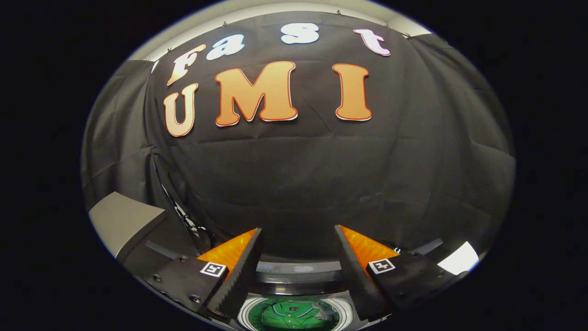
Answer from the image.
| black cloth wall in frame | true |
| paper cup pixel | not visible |
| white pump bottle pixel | white pump bottle not found |
